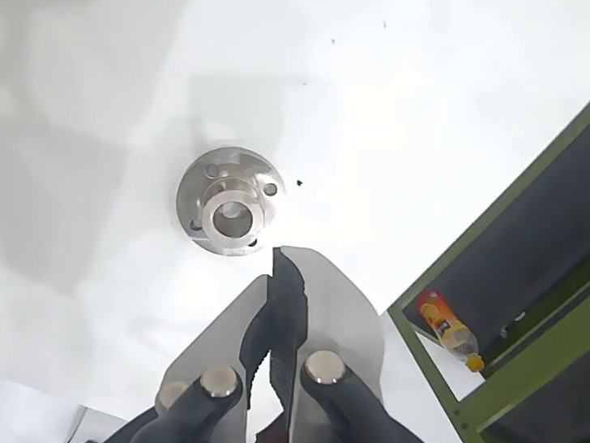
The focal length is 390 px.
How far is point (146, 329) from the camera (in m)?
0.239
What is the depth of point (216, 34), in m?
0.158
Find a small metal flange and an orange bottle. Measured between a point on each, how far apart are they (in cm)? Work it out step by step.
Small metal flange: at (228, 201), depth ≈ 17.6 cm
Orange bottle: at (452, 331), depth ≈ 82.2 cm
Offset across the image ≈ 42.1 cm
Depth offset = 82.2 - 17.6 = 64.6 cm
Straight-line distance = √(offset across the image² + depth offset²) = √(42.1² + 64.6²) = 77.1 cm
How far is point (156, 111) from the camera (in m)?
0.173
